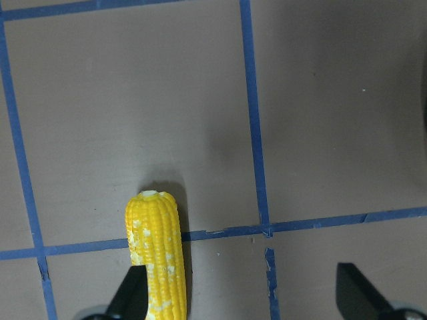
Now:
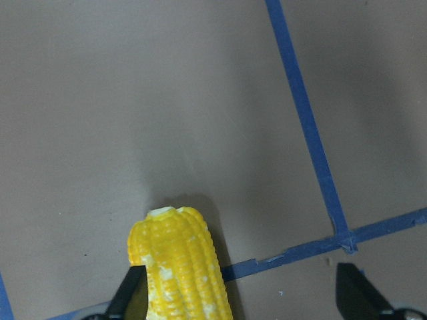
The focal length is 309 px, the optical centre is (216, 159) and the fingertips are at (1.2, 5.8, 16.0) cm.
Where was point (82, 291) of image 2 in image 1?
[90, 231]
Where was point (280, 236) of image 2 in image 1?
[224, 219]
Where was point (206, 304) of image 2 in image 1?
[167, 253]
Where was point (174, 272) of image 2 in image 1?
[151, 232]
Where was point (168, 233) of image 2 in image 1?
[151, 209]
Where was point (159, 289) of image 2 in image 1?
[141, 241]
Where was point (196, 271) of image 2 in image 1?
[165, 234]
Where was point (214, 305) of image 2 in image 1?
[172, 255]
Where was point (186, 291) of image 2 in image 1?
[157, 244]
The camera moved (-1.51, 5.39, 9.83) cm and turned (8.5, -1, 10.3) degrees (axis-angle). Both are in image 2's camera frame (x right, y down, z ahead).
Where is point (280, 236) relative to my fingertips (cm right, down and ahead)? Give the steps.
Same point in image 1: (224, 219)
Lens distortion: small
Without the rotation = (224, 219) rotated by (-8.5, 1, -10.3) degrees = (245, 265)
Parallax in x = 245 − 280 = -35 px
Pixels from centre = 245 − 216 = 29 px
Depth = (focal length × move right − pixels from centre × move ahead) / parallax = (309 × (-1.51) − 29 × 9.83) / (-35) = (-466.59 − 285.07) / (-35) = -751.66 / (-35) = 21.5 cm
Right of the camera = (x − centre x) × depth / focal length = (280 − 216) × 21.5 / 309 = 4.5 cm
Down from the camera = (y − centre y) × depth / focal length = (236 − 159) × 21.5 / 309 = 5.4 cm
From the fingertips = (right, down, depth) − fingertips = (4.5, 5.4, 21.5) − (1.2, 5.8, 16.0) = (3.3, -0.4, 5.5) cm
Is that point where the fingertips would close? no
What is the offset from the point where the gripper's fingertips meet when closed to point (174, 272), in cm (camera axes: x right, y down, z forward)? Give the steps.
Same point in image 1: (151, 232)
Lens distortion: small
Without the rotation = (151, 232) rotated by (-8.5, 1, -10.3) degrees = (172, 293)
Parallax in y = 293 − 272 = 21 px
Pixels from centre = 293 − 159 = 134 px
Depth = (focal length × move down − pixels from centre × move ahead) / parallax = (309 × 5.39 − 134 × 9.83) / 21 = (1665.51 − 1317.22) / 21 = 348.29 / 21 = 16.6 cm
Right of the camera = (x − centre x) × depth / focal length = (174 − 216) × 16.6 / 309 = -2.3 cm
Down from the camera = (y − centre y) × depth / focal length = (272 − 159) × 16.6 / 309 = 6.1 cm
From the fingertips = (right, down, depth) − fingertips = (-2.3, 6.1, 16.6) − (1.2, 5.8, 16.0) = (-3.5, 0.3, 0.6) cm
Is that point where the fingertips would close? maybe
